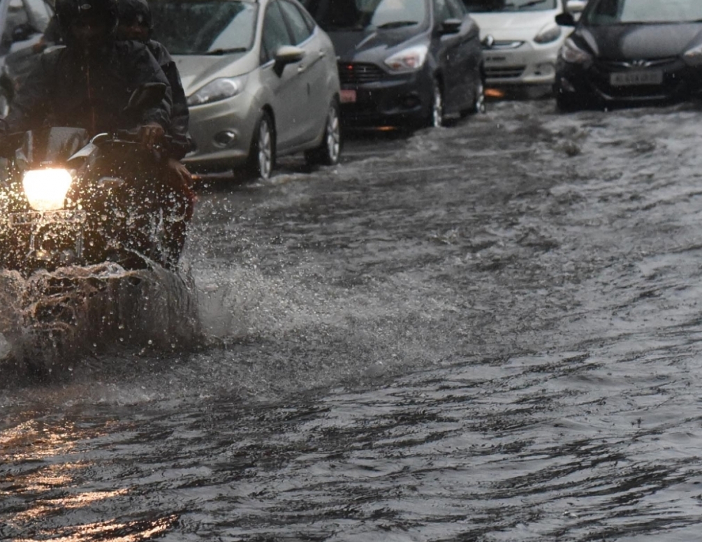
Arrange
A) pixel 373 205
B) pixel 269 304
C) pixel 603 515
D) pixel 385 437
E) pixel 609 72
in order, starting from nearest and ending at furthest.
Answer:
pixel 603 515, pixel 385 437, pixel 269 304, pixel 373 205, pixel 609 72

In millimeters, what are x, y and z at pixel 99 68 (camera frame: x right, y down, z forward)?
(-956, -772, 8656)

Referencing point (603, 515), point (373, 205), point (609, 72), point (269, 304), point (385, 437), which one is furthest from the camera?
point (609, 72)

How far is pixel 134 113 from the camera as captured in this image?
28.4 ft

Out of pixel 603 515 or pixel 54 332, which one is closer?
pixel 603 515

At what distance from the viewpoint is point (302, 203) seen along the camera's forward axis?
15.3 metres

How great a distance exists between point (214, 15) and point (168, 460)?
420 inches

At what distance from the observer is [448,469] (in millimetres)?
6784

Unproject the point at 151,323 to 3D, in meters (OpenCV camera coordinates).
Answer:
(-0.79, 0.21, 9.09)

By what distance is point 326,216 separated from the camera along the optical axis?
14.4 meters

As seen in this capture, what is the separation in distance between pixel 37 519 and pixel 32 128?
9.69 feet

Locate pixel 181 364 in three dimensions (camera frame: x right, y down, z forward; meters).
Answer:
(-0.65, 0.36, 8.77)

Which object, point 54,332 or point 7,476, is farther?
point 54,332

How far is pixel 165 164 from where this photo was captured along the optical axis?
8.78 meters

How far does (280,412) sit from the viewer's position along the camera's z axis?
7.77 meters

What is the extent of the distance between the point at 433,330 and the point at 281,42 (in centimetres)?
817

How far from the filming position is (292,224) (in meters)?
13.9

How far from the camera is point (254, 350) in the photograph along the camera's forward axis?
9057 millimetres

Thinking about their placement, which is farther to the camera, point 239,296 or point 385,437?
point 239,296

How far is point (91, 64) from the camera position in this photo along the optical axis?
8649 millimetres

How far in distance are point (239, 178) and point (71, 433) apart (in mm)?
9436

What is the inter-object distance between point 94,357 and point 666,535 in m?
3.58

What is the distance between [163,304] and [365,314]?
3.98ft
